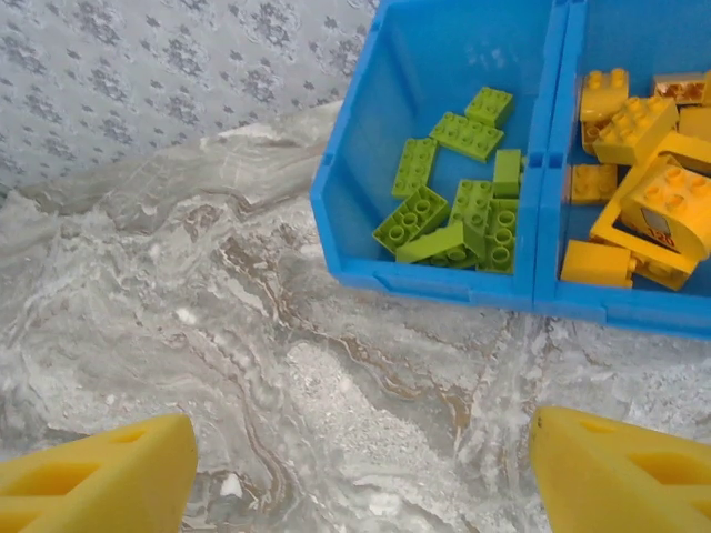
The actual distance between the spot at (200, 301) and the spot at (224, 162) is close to 0.184 meters.
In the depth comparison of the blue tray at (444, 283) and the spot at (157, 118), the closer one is the blue tray at (444, 283).
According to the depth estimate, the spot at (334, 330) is 0.384 meters from the camera.
